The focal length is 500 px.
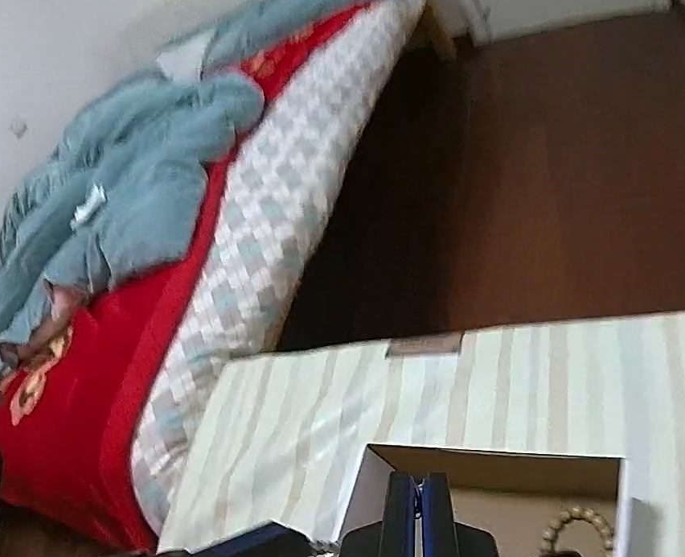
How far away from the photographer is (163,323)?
24.72 inches

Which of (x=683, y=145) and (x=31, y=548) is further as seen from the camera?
(x=31, y=548)

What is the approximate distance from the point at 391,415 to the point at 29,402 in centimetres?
68.2

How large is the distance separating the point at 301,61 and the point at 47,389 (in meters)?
0.96

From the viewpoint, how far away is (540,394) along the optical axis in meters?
0.35

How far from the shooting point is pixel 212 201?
799mm

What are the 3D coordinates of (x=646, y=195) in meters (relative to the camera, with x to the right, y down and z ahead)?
(0.694, -0.219, 0.992)

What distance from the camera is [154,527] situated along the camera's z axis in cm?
49.7

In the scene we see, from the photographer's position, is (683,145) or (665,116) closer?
(683,145)

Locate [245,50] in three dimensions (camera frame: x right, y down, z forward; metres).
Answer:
(-0.397, -0.894, 1.771)

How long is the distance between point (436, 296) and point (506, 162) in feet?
1.61

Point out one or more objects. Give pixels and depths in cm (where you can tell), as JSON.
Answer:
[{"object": "bead bracelet", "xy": [569, 526]}, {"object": "box", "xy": [514, 472], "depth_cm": 28.3}]

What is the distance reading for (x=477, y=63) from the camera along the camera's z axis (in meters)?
1.85

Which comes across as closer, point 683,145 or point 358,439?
point 358,439

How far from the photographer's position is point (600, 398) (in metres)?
0.32

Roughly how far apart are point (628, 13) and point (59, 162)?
7.310 feet

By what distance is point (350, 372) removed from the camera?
467 mm

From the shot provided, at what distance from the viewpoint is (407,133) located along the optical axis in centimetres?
168.9
